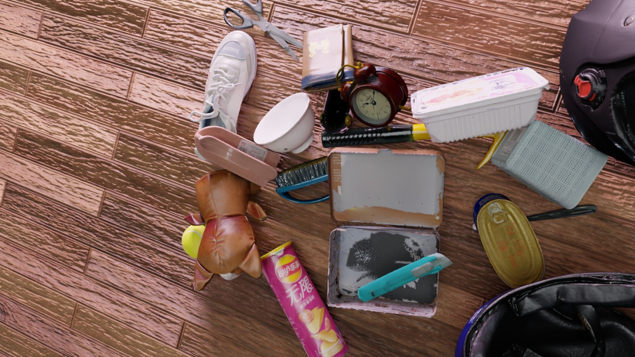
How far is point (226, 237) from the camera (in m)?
0.716
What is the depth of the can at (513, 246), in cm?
68.9
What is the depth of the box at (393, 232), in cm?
72.4
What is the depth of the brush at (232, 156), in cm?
75.5
